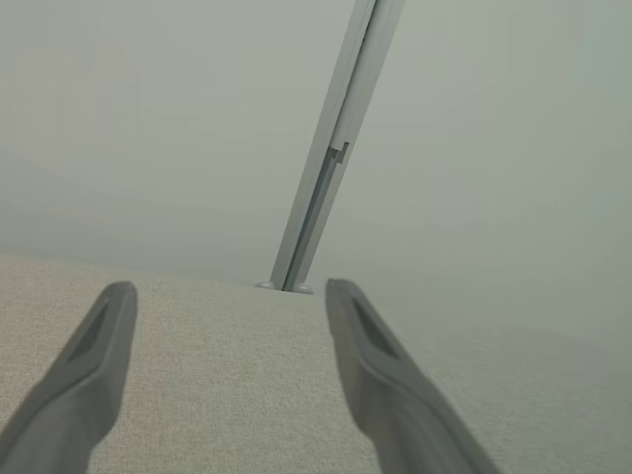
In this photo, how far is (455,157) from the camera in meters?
0.852

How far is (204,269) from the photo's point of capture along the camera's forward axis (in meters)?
0.771

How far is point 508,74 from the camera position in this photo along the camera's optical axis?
32.28 inches

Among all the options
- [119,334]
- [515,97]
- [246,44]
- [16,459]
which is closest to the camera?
[16,459]

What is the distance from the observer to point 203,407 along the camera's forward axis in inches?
11.72

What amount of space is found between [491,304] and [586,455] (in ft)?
2.064

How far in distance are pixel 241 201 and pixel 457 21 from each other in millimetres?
423

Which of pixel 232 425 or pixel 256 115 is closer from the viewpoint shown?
pixel 232 425

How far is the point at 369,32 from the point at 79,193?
48.4 cm

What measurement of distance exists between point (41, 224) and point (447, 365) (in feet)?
1.846

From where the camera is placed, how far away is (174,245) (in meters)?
0.737

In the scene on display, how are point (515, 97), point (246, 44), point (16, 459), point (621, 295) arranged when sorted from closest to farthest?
point (16, 459) < point (246, 44) < point (515, 97) < point (621, 295)

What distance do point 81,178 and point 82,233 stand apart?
0.085 meters

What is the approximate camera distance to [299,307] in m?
0.488

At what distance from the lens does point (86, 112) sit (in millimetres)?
612

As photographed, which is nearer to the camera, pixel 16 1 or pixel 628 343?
pixel 16 1

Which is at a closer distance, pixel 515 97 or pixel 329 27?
pixel 329 27

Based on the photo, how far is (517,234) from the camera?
960 mm

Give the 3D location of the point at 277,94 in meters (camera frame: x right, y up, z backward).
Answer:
(-0.056, 0.208, -0.700)

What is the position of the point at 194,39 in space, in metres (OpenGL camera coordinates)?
(-0.162, 0.266, -0.626)

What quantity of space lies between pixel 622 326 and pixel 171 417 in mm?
1154

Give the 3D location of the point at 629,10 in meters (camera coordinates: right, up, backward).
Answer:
(0.504, 0.368, -0.841)

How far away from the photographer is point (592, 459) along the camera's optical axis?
396 millimetres
